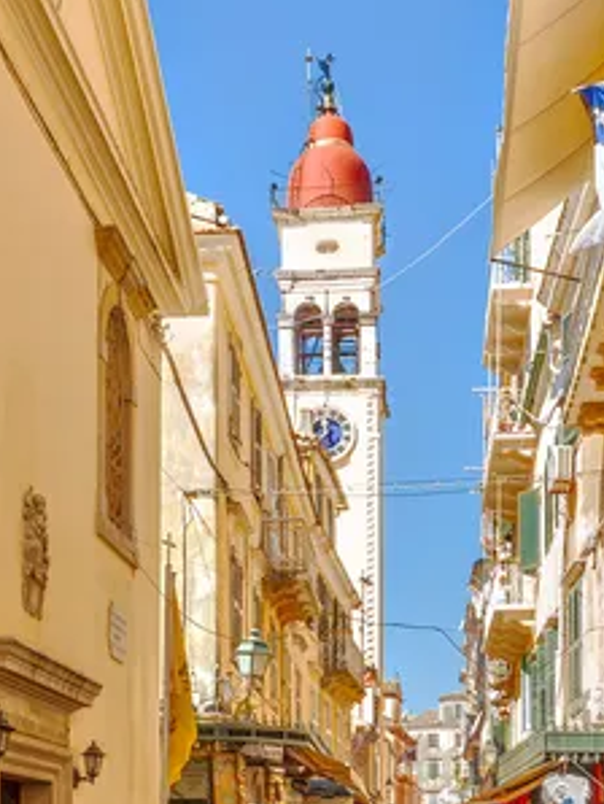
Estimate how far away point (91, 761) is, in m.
13.535
